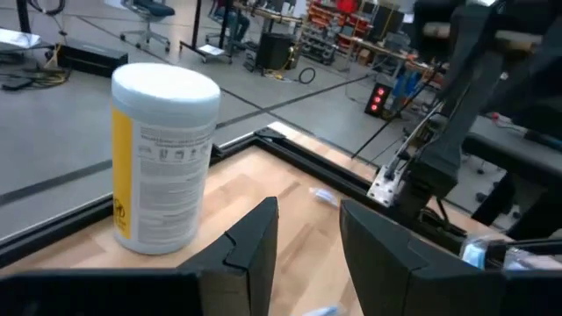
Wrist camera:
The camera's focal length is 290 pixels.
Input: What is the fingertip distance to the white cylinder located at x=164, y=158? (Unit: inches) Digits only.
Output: 8.6
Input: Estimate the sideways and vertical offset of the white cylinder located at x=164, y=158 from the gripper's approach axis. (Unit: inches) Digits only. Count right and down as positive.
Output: (-5.1, 1.6)
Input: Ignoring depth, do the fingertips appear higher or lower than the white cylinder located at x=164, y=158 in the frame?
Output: lower
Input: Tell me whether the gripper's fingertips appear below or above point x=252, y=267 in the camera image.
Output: above
